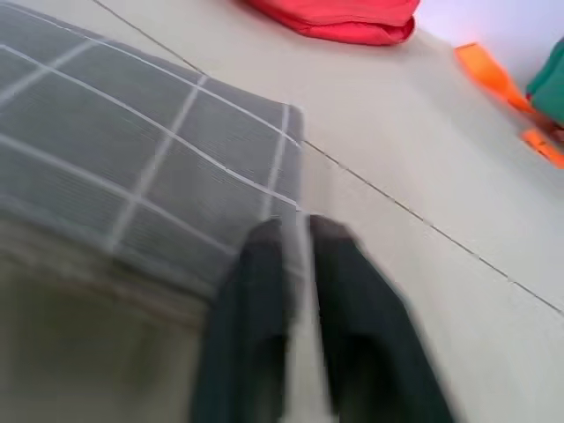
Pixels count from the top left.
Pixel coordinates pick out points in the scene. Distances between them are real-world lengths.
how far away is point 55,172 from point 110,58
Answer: 0.065 m
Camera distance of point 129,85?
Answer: 0.126 m
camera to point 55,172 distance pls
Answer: 0.087 m
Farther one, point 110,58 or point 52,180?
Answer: point 110,58
